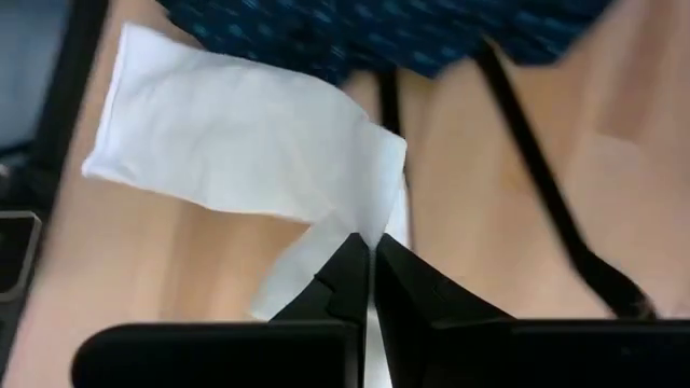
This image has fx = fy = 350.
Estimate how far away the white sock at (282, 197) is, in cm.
17.7
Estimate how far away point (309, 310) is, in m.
0.06
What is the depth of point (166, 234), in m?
0.19
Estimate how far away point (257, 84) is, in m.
0.17
